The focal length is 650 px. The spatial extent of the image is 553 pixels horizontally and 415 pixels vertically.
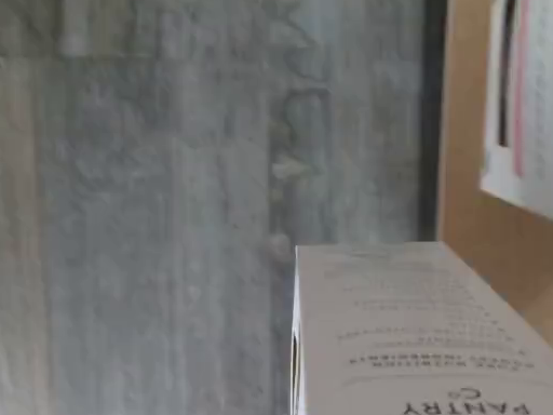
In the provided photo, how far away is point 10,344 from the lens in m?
0.42

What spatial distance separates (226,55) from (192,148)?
6.0 cm

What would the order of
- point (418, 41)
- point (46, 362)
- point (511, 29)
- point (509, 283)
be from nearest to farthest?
point (511, 29) < point (509, 283) < point (418, 41) < point (46, 362)

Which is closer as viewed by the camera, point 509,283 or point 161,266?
point 509,283

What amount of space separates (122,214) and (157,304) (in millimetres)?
61

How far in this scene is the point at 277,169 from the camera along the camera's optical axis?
406 mm

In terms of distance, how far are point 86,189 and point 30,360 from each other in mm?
117

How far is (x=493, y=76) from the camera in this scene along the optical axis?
0.31 metres

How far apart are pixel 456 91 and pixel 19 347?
0.31m

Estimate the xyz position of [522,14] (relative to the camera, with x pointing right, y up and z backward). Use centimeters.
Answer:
(10.1, 7.9, -26.7)

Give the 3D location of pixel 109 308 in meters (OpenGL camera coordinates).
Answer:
(-0.106, -0.064, -0.419)

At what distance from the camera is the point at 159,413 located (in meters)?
0.43

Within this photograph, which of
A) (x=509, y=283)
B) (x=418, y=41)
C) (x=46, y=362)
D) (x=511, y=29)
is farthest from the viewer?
(x=46, y=362)

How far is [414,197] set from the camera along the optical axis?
40.7 centimetres

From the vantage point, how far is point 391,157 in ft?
1.33

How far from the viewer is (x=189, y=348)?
0.42m

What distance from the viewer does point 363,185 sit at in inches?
16.02

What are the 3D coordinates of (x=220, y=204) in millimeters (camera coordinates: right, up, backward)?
(-35, 2, -409)

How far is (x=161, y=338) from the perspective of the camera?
42.1 centimetres

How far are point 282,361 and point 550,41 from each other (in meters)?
0.27

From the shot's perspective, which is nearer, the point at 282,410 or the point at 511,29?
the point at 511,29

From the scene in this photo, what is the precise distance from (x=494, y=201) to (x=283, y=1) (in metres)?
0.17

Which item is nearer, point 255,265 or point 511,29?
point 511,29
